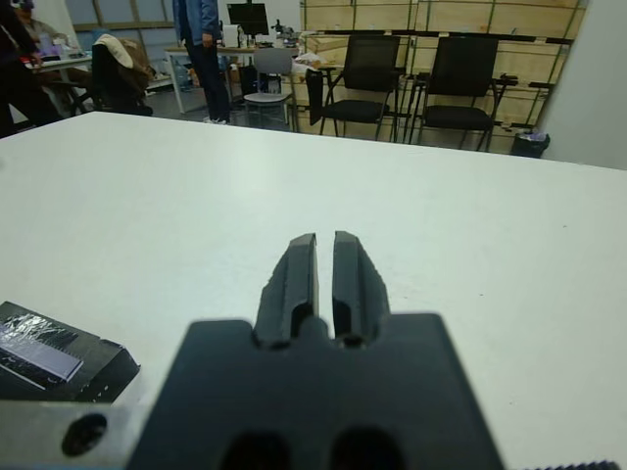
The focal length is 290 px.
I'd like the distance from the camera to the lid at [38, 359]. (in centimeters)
16.8 cm.
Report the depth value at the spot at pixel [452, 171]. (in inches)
About 17.9 in.
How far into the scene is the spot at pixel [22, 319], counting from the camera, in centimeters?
Roughly 19.3 cm.
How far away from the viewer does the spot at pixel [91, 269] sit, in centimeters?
Roughly 27.2 cm.
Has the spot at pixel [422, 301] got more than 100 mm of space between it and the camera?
yes
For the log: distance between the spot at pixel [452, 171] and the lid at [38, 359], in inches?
I get 19.9 in.
